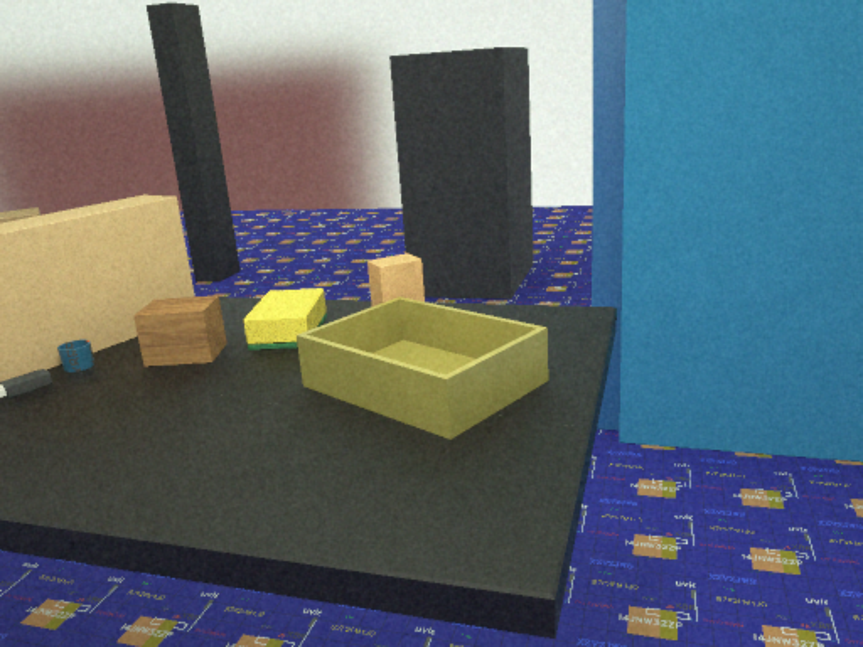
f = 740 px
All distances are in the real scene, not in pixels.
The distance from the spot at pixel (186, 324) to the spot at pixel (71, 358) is 126 mm.
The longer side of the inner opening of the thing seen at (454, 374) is 170 mm.
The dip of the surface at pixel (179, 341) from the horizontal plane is 90°.
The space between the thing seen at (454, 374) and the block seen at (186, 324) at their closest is 131 mm.
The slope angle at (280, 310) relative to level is 2°.
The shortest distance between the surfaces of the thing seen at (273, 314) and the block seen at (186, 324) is 29 mm.
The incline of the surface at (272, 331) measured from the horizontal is 90°.
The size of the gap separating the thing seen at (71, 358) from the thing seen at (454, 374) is 252 mm.
